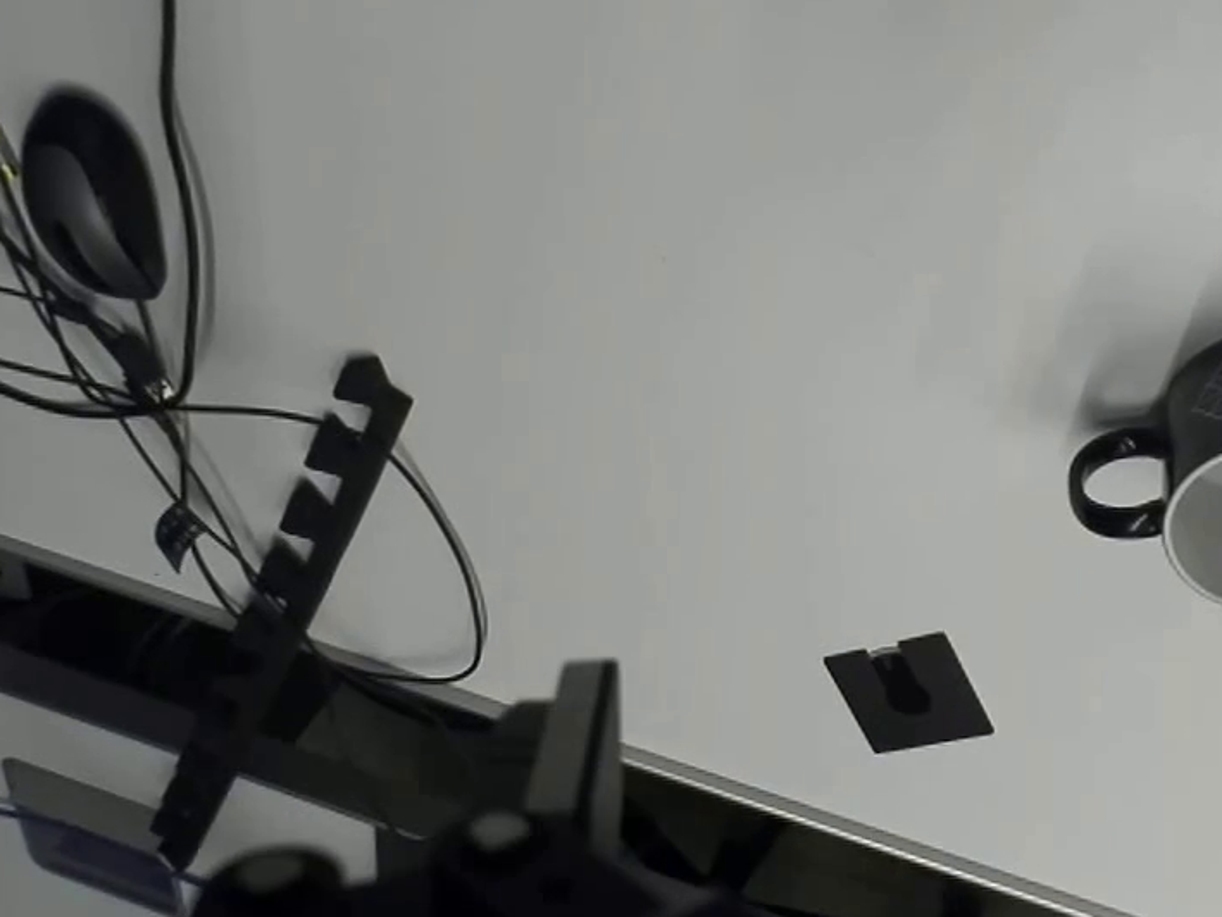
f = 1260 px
The mouse has a depth from the camera of 68.7 centimetres.
Measured across, the mouse comes to 6.8 centimetres.
